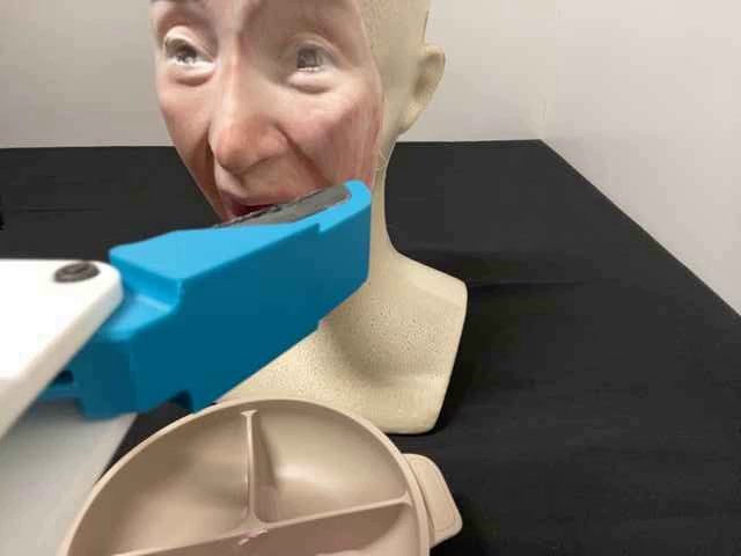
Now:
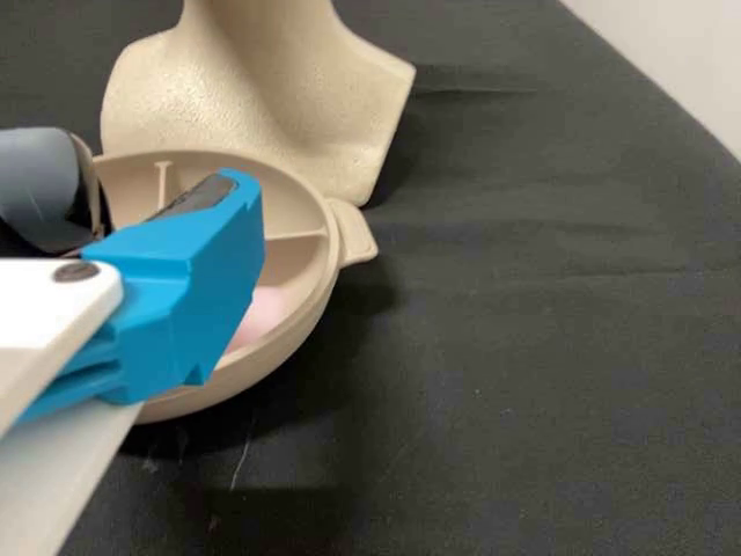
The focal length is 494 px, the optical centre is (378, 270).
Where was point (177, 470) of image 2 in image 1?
out of view
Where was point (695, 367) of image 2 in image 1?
out of view
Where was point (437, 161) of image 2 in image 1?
[493, 370]
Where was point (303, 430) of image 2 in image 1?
out of view
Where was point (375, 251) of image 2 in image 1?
[460, 522]
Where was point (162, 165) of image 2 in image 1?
[248, 413]
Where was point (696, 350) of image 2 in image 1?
out of view
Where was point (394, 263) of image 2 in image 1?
[475, 506]
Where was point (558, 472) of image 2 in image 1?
out of view
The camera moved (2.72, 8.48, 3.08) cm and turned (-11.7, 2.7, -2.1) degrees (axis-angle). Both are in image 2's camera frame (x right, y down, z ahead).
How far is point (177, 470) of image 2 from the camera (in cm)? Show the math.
Match in image 1: out of view, so can't triangulate
Depth: about 20.8 cm
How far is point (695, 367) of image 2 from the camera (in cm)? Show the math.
Match in image 1: out of view, so can't triangulate
Depth: about 25.2 cm
